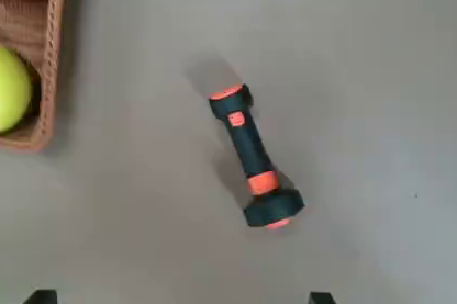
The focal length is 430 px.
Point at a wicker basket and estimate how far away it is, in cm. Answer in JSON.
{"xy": [49, 33], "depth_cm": 46.9}
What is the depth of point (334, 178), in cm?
55.5
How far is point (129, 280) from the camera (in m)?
0.62
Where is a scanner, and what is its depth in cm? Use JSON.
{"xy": [251, 159], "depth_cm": 48.9}
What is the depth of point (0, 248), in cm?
61.5
